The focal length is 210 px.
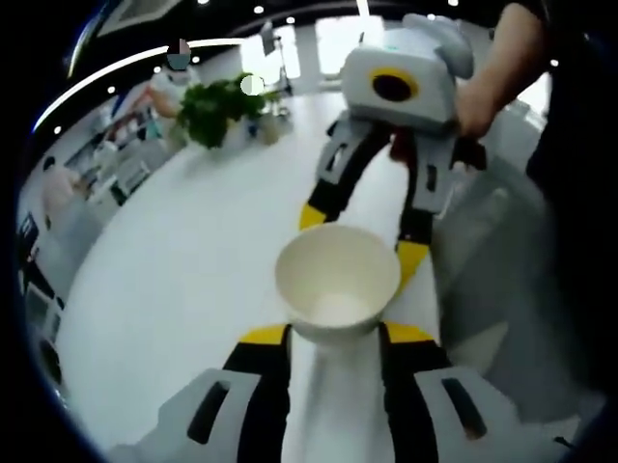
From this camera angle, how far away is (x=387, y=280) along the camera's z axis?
0.413ft

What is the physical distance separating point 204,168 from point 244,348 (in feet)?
2.377

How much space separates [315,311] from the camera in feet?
0.434

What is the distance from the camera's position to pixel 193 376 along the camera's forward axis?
17.1cm

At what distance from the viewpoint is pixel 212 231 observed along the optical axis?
349mm

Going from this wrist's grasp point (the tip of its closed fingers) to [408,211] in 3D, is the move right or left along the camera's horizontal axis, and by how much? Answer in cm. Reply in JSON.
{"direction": "right", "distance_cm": 5.5}

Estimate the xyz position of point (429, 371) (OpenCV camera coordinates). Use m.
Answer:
(0.037, 0.050, 0.058)

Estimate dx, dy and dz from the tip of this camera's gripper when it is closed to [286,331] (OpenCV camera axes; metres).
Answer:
(-0.021, 0.000, -0.023)

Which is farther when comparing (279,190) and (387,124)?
(279,190)

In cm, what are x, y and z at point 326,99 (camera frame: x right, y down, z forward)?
(-2.4, -95.1, 119.1)

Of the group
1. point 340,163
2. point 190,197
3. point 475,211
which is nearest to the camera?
point 340,163

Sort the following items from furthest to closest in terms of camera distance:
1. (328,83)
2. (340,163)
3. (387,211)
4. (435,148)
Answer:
(328,83)
(387,211)
(340,163)
(435,148)

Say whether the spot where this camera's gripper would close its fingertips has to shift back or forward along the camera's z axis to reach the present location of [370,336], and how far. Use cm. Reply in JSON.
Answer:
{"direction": "forward", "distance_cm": 7.8}

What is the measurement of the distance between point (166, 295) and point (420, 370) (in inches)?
14.66

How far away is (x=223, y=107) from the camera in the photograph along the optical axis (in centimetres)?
46.9

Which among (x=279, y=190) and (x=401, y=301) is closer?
(x=401, y=301)

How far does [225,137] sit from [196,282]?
52.0cm

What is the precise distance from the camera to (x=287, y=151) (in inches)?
22.00

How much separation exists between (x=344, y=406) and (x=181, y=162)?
42.12 inches

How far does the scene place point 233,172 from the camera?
0.521m

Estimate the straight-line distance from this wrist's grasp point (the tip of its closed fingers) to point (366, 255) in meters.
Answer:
0.050

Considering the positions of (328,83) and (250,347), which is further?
(328,83)

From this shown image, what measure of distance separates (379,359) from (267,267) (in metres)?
0.190

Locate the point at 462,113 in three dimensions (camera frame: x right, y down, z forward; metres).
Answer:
(0.112, -0.106, 0.125)

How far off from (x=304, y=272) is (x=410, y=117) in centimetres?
12.5

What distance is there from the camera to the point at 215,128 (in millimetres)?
508

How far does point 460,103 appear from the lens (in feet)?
0.411
